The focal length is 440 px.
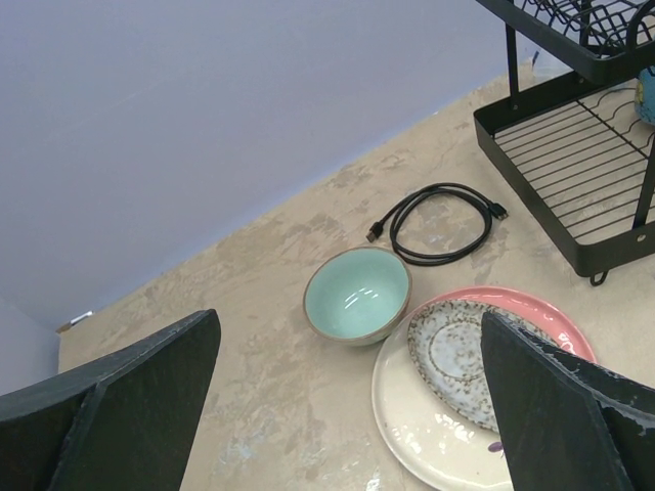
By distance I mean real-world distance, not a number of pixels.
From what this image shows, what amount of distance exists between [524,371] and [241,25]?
23.54 inches

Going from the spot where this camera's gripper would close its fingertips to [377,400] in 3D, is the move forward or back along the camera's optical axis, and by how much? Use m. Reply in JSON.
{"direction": "forward", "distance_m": 0.282}

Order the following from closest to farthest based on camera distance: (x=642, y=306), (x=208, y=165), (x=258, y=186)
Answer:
1. (x=642, y=306)
2. (x=208, y=165)
3. (x=258, y=186)

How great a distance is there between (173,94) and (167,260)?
25.9 cm

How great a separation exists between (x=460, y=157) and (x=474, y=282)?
0.762 feet

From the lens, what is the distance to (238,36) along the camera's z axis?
58.9 cm

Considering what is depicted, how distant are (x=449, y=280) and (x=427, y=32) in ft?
1.333

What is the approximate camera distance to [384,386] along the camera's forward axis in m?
0.439

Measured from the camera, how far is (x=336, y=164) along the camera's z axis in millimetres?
734

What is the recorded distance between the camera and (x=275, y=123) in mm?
670

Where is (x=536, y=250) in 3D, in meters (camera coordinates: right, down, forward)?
(0.241, 0.005, 0.486)

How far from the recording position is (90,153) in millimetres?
609

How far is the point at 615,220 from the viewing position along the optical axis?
45.8cm

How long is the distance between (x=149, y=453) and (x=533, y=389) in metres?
0.089

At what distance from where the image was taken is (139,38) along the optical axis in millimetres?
556

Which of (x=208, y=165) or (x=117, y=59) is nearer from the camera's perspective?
(x=117, y=59)

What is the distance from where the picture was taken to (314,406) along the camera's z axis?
465mm

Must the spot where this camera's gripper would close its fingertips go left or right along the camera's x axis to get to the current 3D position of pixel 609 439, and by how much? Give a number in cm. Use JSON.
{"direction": "right", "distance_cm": 3.7}

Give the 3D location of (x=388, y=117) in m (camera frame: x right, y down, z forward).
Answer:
(0.102, -0.213, 0.726)

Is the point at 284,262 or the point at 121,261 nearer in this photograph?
the point at 284,262

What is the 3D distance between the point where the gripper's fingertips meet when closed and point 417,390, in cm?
30.8

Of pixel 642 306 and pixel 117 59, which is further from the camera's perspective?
pixel 117 59

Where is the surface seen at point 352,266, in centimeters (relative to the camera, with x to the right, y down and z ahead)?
(3.0, 2.4, 50.4)

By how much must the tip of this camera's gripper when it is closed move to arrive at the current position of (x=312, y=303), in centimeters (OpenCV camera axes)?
(-2.2, 3.7, 33.5)

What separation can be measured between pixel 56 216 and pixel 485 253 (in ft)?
1.882

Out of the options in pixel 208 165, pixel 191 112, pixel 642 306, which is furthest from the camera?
pixel 208 165

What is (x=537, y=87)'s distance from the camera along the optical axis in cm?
57.9
